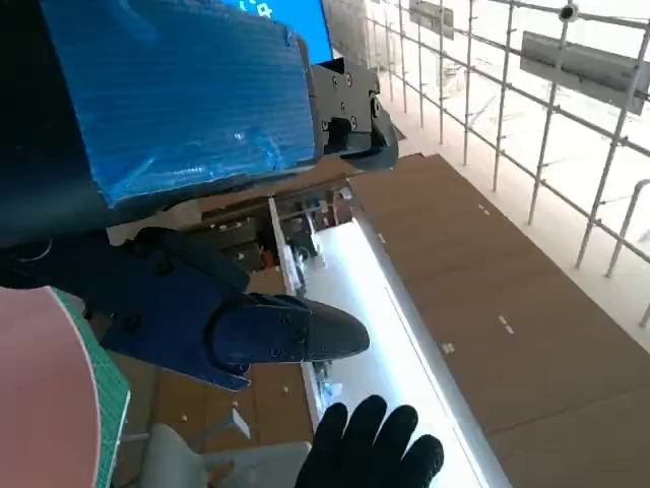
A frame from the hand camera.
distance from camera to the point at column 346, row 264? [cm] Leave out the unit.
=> 325.0
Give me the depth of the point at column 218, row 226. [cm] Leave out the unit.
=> 350.3
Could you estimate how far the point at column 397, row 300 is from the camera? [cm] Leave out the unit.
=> 268.3
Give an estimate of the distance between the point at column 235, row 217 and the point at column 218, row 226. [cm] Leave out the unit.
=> 17.8
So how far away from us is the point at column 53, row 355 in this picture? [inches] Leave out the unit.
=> 11.8
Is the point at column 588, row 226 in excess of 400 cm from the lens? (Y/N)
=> N
